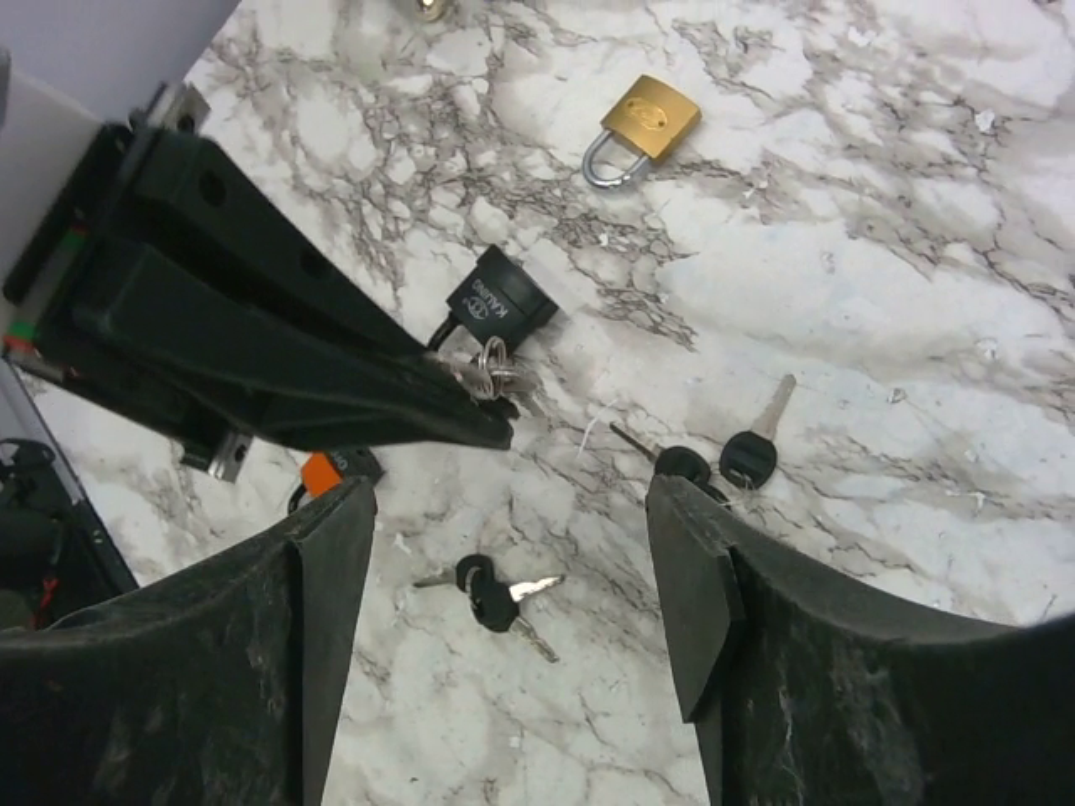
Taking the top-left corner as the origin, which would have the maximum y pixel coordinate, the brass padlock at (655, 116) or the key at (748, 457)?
the key
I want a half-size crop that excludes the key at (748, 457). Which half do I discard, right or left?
right
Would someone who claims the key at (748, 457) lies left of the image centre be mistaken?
yes
